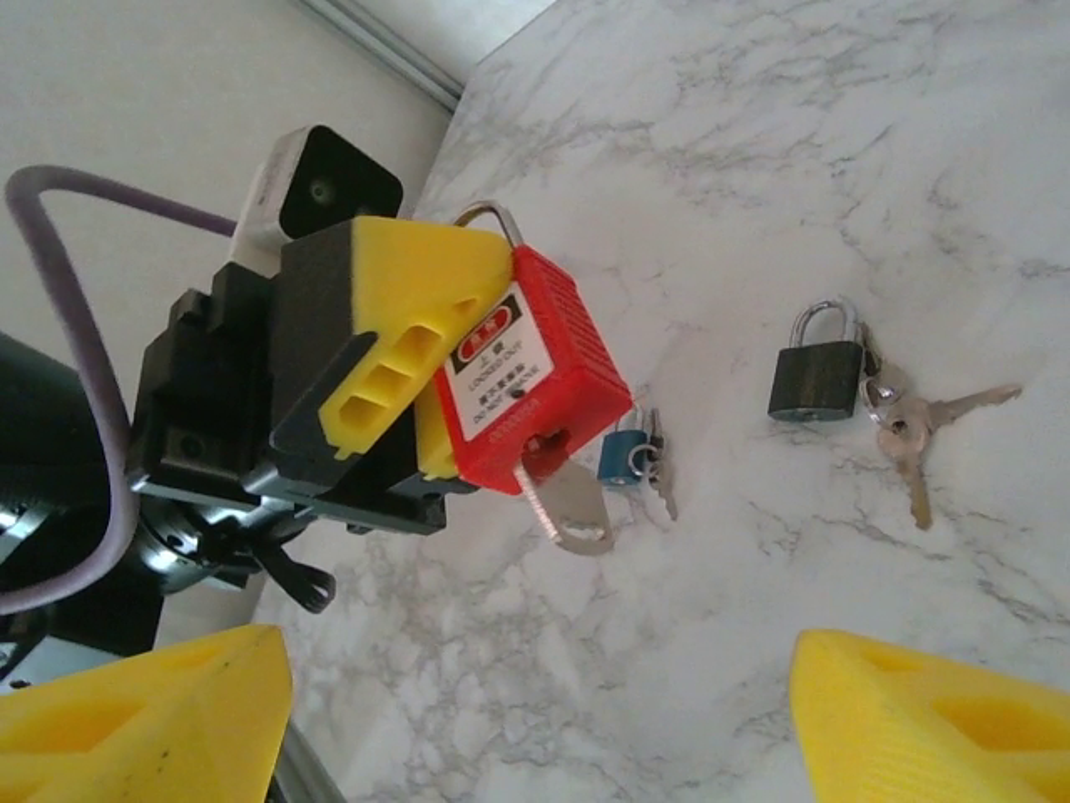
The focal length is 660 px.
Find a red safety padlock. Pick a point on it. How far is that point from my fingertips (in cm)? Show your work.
Where the fingertips would meet: at (538, 661), depth ≈ 9.3 cm
Red safety padlock: at (529, 385), depth ≈ 13.9 cm
Ahead = object depth - fingertip depth = 13.9 - 9.3 = 4.6 cm
Right of the fingertips ≈ -0.2 cm
Down from the fingertips ≈ -4.1 cm
Distance = √(ahead² + right² + down²) = √(4.6² + (-0.2)² + (-4.1)²) = 6.2 cm
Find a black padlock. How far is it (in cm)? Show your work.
Location: (815, 380)
Edges: (780, 353), (860, 369)
Apparent size = √((860 - 780)² + (369 - 353)²) = 82 px
Actual size ≈ 3.2 cm
Depth = focal length · actual size / apparent size = 660 · 3.2 / 82 = 25.8 cm
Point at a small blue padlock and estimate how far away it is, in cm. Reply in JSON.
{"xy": [622, 460], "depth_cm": 31.2}
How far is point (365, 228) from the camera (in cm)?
15.7
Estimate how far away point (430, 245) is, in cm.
15.6
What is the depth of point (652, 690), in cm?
26.4
